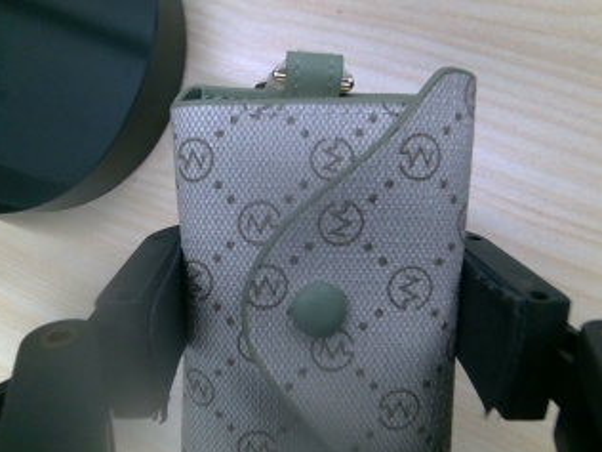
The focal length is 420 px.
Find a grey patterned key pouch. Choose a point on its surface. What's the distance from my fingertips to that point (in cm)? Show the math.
Where the fingertips would meet: at (306, 252), depth ≈ 11.2 cm
Grey patterned key pouch: at (322, 174), depth ≈ 7.4 cm
Ahead = object depth − fingertip depth = 7.4 − 11.2 = -3.8 cm
Right of the fingertips ≈ 0.0 cm
Down from the fingertips ≈ -1.6 cm
Total distance = √(ahead² + right² + down²) = √((-3.8)² + 0.0² + (-1.6)²) = 4.1 cm
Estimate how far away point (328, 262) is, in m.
0.076
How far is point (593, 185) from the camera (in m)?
0.156
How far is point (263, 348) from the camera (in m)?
0.079
